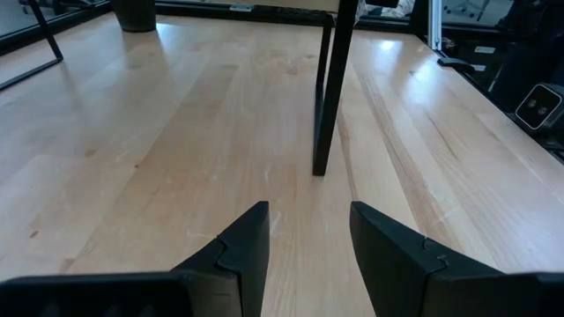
| 3D dist the surface at column 515, row 247 to the surface at column 236, row 83 | 352 millimeters |
| the surface at column 358, row 61 / the surface at column 66, row 136 distance | 433 millimeters |
| depth of the surface at column 236, row 83 | 400 millimeters |
